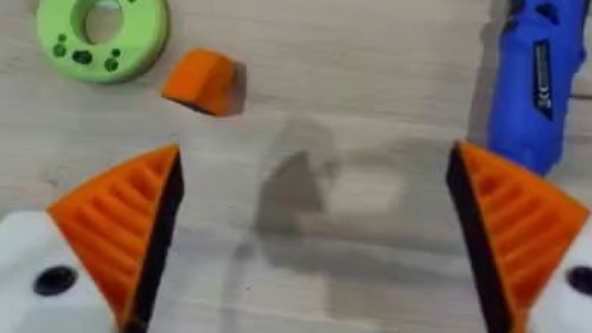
How far are the point at (440, 95) and the point at (224, 44) from each other? Give it in cm. Round it. Digits only.
Answer:
16
Between the point at (37, 120) and the point at (458, 241), what's the distance? Give it in cm. Round it. Digits only.
Answer:
31
What is the depth value of the point at (37, 120)? Give it in cm. Round it. Digits only.
Answer:
41
Give the depth of the point at (375, 50) relative to the camera. Give it in cm. Round it. Digits only.
Answer:
39
How far away does the point at (359, 93) sit from the point where this was shot? Give it in cm. Round it. Digits only.
Answer:
39
what is distance of the point at (440, 95) to the camera
Give it in cm. Round it. Digits only.
Answer:
39
Measure the point at (296, 187) to the point at (375, 50), straight line. Give it in cm. Round it. Digits only.
Answer:
11
